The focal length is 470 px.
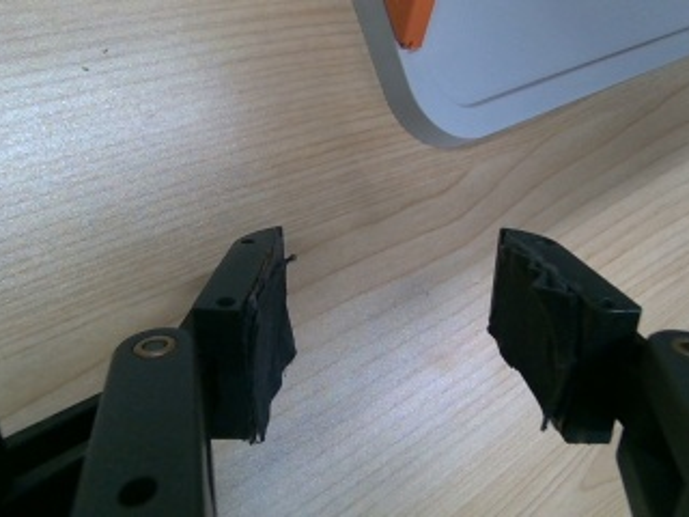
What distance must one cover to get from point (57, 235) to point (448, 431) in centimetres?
12.5

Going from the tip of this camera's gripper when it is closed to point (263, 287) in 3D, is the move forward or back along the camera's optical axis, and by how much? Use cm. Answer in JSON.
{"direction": "back", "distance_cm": 2.9}

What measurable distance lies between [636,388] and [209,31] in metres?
0.119

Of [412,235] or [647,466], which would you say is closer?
[647,466]

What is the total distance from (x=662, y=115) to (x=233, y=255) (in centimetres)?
19.6

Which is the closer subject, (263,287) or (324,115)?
(263,287)

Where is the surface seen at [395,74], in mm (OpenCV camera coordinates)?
(14, -52, 132)

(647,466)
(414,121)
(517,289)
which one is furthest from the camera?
(414,121)

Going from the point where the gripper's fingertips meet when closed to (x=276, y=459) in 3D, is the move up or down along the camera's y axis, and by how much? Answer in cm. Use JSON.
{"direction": "down", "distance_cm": 5.3}

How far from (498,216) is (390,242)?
0.141 ft

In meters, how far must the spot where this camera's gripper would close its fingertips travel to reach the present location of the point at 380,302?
0.030

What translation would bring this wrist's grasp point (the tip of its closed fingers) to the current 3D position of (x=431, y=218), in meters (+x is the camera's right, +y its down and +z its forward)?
(0.017, -0.014, 0.035)

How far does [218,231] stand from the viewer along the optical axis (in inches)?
4.69

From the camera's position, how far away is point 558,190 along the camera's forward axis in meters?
0.170

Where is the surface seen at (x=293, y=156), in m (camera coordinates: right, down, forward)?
(-0.014, -0.028, 0.127)

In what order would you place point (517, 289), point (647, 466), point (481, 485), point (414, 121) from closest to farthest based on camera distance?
point (647, 466) < point (517, 289) < point (414, 121) < point (481, 485)

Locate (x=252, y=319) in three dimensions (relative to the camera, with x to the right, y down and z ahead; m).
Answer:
(-0.015, 0.010, 0.078)

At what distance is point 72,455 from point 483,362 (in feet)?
0.409

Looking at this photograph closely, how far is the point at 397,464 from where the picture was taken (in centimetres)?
14.3

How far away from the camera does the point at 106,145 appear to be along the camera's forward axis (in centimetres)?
10.8

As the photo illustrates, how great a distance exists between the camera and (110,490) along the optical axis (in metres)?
0.048

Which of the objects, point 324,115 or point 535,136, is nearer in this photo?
point 324,115

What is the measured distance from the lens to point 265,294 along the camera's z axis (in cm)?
8.3

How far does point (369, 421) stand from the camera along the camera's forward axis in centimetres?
13.9

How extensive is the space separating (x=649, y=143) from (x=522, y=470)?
5.53 inches

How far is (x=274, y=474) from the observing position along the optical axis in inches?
4.98

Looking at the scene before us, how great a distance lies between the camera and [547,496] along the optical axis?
171mm
